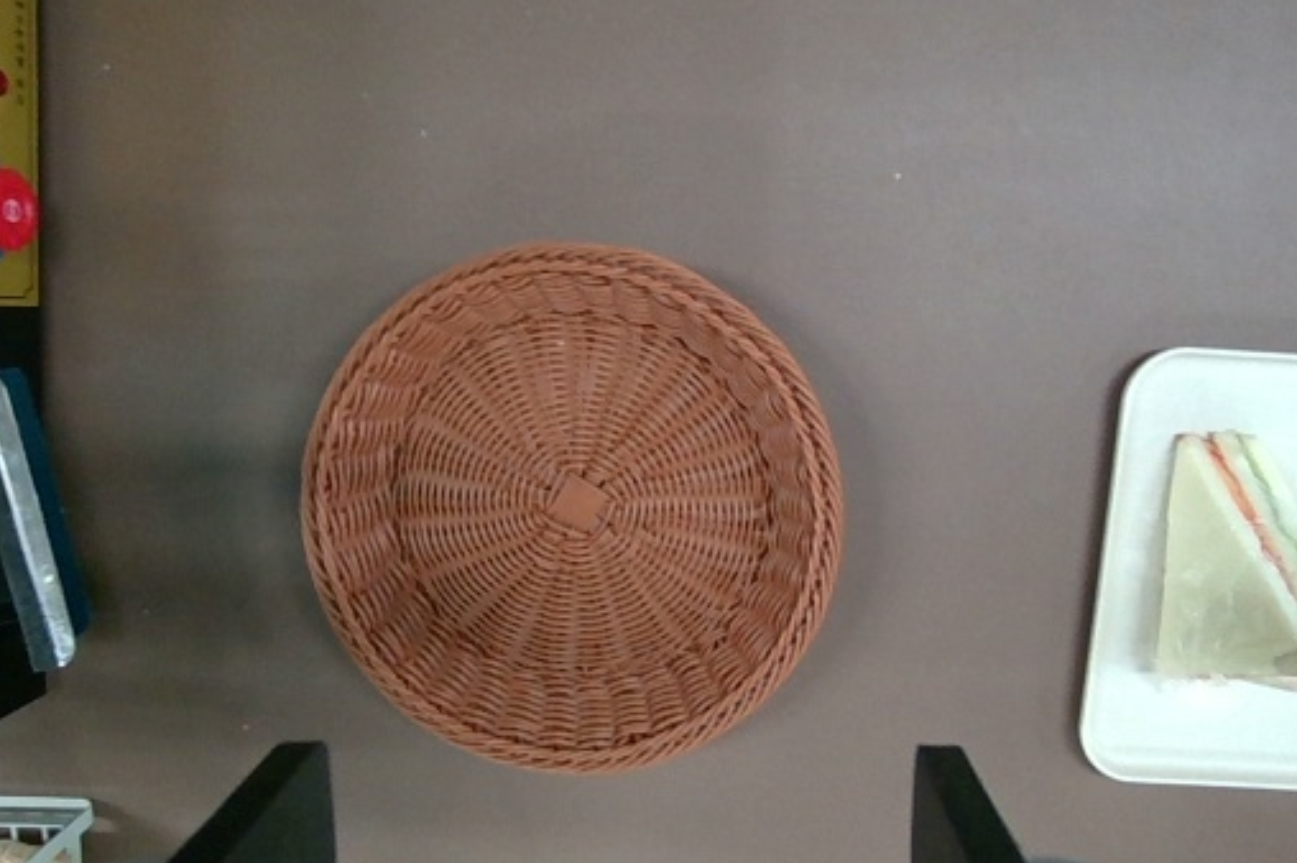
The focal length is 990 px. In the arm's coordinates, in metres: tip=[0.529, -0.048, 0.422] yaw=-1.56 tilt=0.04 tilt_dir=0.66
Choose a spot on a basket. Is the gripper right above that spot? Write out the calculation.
Basket: pixel (575, 504)
Spot straight below the gripper: (696, 440)
Error right in the image ≈ -0.071 m
Error up in the image ≈ -0.037 m
Image right, in the arm's axes = (cos(yaw), sin(yaw)) = (cos(-1.56), sin(-1.56)) = (0.011, -1.000)
Image up, in the arm's axes = (-sin(yaw), cos(yaw)) = (1.000, 0.011)
Move = error right · image right + error up · image up = -0.071 · (0.011, -1.000) + (-0.037) · (1.000, 0.011) = (-0.038, 0.071) m
Target = tip + move = (0.529, -0.048) + (-0.038, 0.071) = (0.491, 0.023) m
Length of the move = √((-0.038)² + 0.071²) = 0.081 m
Lined up (within 0.02 m)? 0.081 ≥ 0.02, so no
